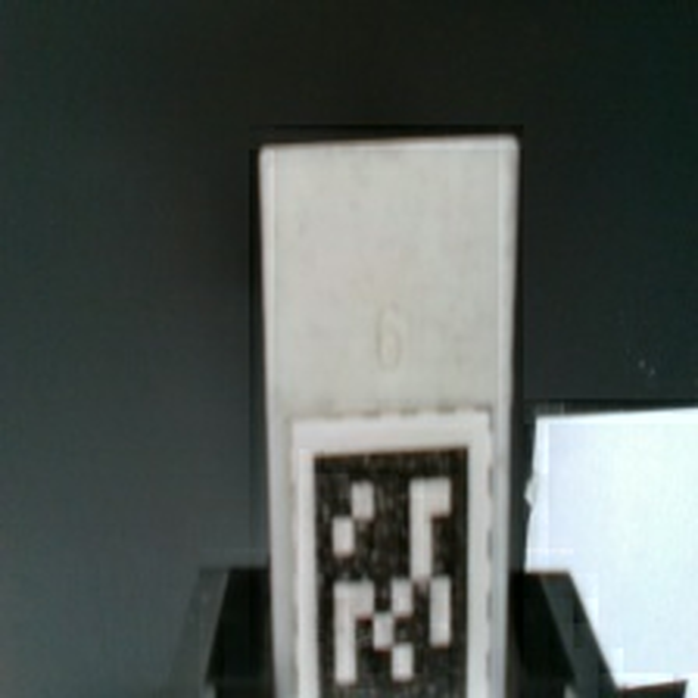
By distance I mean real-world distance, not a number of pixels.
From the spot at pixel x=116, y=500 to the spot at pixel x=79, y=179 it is 4.2 cm.
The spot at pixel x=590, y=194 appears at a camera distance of 12.1 cm.
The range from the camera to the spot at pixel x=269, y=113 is 10.6 cm.
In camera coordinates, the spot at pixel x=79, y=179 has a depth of 10.3 cm.
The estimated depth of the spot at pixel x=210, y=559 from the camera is 12.2 cm.
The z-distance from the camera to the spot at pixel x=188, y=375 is 11.4 cm.
